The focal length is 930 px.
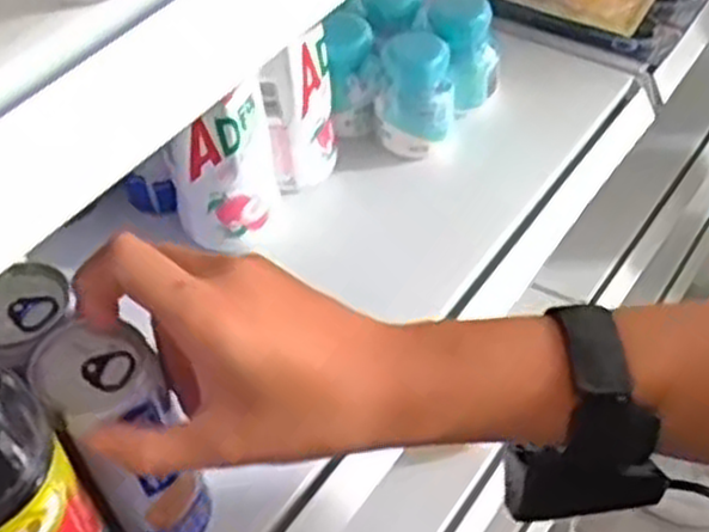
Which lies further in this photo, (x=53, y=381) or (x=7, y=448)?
(x=53, y=381)

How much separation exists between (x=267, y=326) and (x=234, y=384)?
0.081 feet

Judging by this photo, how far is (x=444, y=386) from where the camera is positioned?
0.38 m

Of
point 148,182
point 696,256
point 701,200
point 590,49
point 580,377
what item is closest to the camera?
point 580,377

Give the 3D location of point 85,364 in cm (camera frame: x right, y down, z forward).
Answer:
(-11.0, 4.0, 38.9)

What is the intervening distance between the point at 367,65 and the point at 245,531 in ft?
1.07

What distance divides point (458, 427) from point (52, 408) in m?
0.16

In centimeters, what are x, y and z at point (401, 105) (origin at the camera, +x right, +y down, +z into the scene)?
(3.2, -10.8, 62.8)

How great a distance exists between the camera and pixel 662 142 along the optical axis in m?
1.08

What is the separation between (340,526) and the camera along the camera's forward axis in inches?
29.53

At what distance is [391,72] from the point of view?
24.76 inches

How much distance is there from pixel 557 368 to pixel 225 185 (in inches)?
10.44

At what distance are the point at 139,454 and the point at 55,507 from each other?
0.04 meters

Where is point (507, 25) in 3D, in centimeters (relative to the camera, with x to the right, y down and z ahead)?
(12.3, -19.4, 74.8)

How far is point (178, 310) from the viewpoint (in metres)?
0.35

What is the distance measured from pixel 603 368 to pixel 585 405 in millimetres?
17

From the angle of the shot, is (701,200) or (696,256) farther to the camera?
(696,256)

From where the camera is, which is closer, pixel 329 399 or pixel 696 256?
pixel 329 399

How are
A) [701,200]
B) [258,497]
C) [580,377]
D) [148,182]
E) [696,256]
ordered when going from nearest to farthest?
[580,377]
[258,497]
[148,182]
[701,200]
[696,256]

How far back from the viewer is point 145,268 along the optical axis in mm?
344

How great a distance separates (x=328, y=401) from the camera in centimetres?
36.3

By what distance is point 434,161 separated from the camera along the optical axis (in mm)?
652

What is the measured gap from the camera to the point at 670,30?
745 mm
